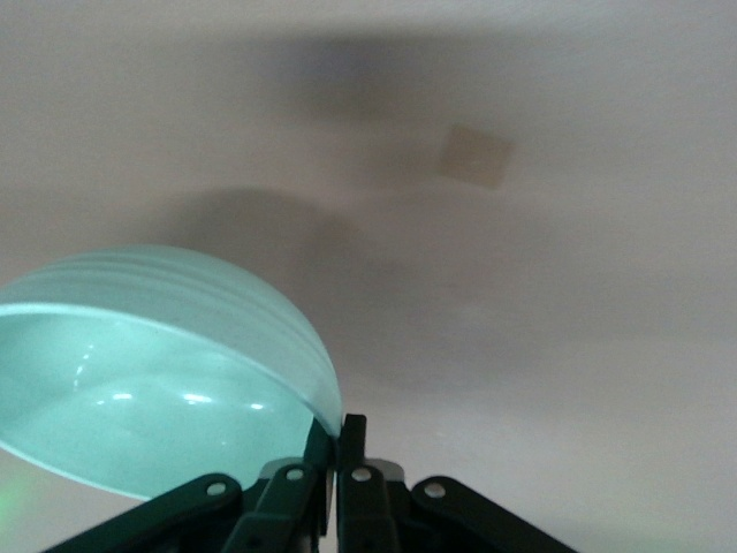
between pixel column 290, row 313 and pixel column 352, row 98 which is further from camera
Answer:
pixel column 352, row 98
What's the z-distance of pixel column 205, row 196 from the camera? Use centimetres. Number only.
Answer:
23.2
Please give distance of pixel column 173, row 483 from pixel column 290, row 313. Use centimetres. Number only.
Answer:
10.8
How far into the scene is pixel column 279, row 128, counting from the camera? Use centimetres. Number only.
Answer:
20.8
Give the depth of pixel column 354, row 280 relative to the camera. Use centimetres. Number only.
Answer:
24.6
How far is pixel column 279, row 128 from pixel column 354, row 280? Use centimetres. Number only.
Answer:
8.8
